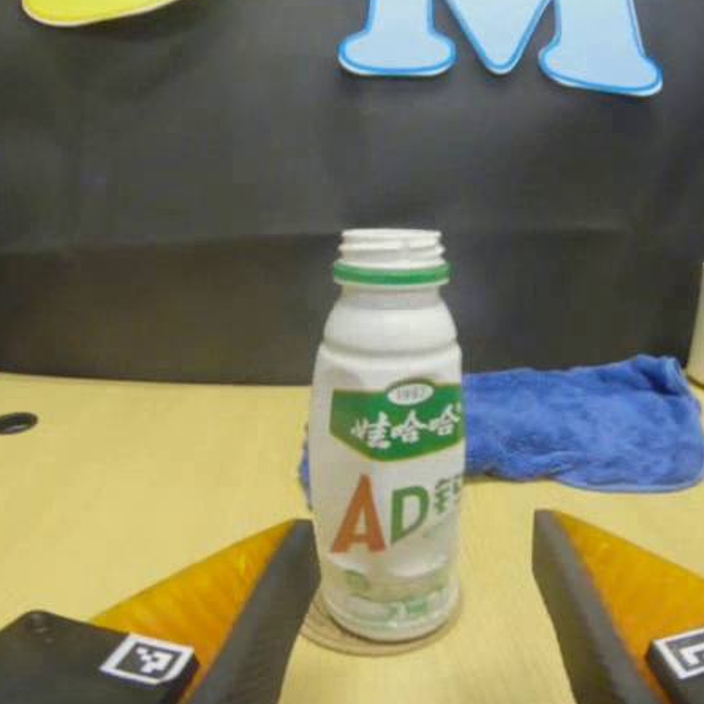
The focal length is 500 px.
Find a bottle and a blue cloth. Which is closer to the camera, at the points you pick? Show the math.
Bottle: pixel (385, 442), depth: about 16.8 cm
Blue cloth: pixel (595, 426), depth: about 40.1 cm
Compare the depths: 16.8 < 40.1
Closer: bottle
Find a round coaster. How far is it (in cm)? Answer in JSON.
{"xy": [321, 632], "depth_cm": 20.1}
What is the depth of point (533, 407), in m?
0.43
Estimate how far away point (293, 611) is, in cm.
10.7
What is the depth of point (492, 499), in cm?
34.0
